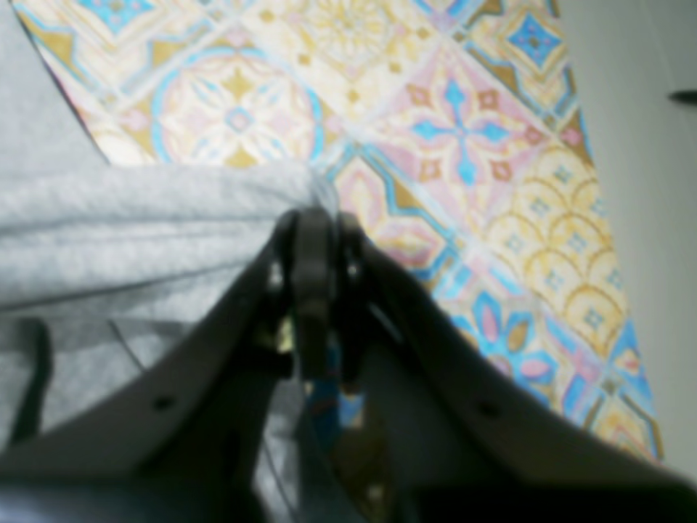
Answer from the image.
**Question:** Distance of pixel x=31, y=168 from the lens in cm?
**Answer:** Somewhere near 17.1 centimeters.

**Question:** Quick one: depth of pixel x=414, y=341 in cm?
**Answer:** Its depth is about 7.2 centimeters.

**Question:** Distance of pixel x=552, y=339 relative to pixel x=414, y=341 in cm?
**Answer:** Somewhere around 17.6 centimeters.

